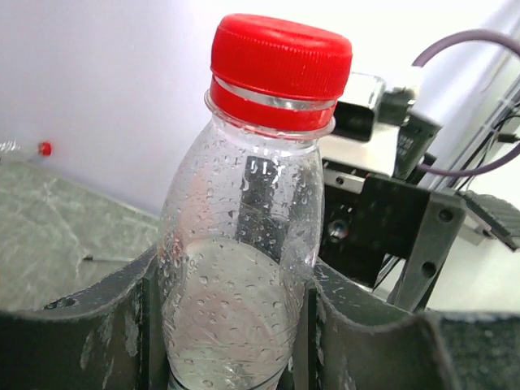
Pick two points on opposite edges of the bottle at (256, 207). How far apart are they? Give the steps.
Actual size ≈ 4.4 cm
Edges: (168, 192), (321, 219)
Size in pixels = sqrt((321 - 168)^2 + (219 - 192)^2) = 155 px
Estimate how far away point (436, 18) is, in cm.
68.5
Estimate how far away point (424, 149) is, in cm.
28.3
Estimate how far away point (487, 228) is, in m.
0.643
